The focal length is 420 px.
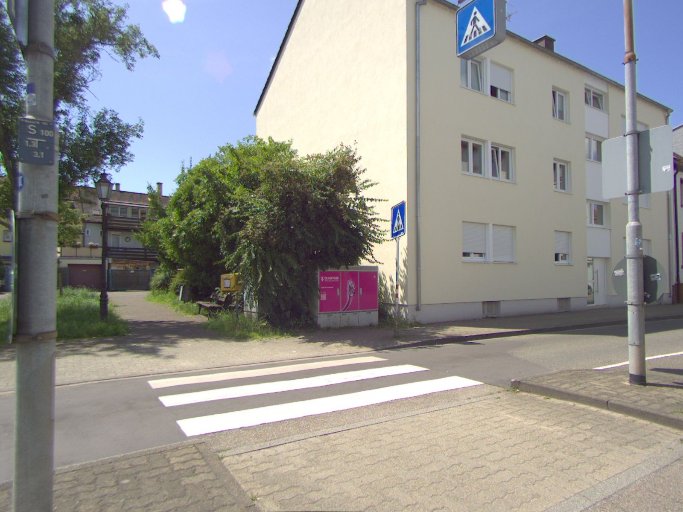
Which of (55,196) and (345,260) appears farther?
(345,260)

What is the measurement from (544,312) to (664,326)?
3473 mm

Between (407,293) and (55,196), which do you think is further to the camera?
(407,293)

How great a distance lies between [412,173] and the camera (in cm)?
1277

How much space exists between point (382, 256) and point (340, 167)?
12.4 ft

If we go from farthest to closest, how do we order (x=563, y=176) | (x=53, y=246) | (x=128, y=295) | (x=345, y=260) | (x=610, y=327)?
(x=128, y=295) → (x=563, y=176) → (x=610, y=327) → (x=345, y=260) → (x=53, y=246)

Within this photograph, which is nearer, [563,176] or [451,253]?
[451,253]

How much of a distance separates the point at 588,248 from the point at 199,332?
16596mm

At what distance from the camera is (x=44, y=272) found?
1.93 metres

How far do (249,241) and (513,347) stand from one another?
250 inches

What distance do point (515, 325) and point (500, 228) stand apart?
4655 mm

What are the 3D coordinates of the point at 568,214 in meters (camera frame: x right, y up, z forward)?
(9.22, 1.62, 17.75)

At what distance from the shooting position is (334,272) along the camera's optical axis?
1122cm

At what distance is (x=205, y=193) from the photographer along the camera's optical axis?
42.2ft

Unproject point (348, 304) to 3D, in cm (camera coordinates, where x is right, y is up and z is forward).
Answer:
(19, -128, 1148)

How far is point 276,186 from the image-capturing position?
31.6 feet

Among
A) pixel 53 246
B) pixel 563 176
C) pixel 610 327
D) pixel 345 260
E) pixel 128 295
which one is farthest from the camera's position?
pixel 128 295

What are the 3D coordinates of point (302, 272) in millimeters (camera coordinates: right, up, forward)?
(-1033, -418, 10953)

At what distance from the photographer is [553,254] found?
17.7m

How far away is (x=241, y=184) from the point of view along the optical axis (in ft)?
42.2

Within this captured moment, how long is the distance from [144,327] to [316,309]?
14.5 ft

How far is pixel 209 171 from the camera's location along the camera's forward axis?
1263 centimetres

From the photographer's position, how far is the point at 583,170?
18.6m
